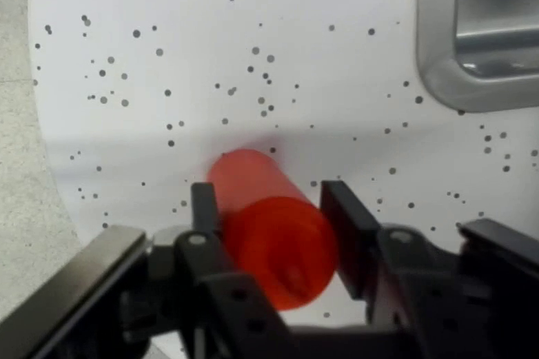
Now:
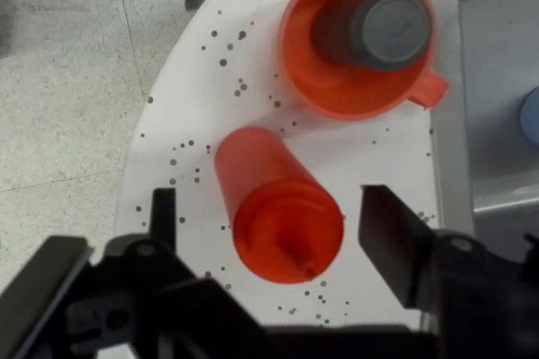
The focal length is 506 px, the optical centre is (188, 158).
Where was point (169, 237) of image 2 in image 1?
on the gripper
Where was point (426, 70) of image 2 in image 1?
out of view
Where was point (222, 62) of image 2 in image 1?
out of view
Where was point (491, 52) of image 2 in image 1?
out of view
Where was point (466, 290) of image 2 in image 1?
on the gripper
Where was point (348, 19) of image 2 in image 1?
out of view
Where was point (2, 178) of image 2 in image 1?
out of view
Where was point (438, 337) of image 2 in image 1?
on the gripper
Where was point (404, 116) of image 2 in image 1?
out of view
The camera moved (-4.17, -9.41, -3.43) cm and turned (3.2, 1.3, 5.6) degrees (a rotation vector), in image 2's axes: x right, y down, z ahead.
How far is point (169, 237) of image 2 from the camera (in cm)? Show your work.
In image 1: it moves with the camera, so can't triangulate
Estimated depth ≈ 12.9 cm
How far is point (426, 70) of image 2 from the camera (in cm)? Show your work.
In image 1: out of view, so can't triangulate
Estimated depth ≈ 18.4 cm
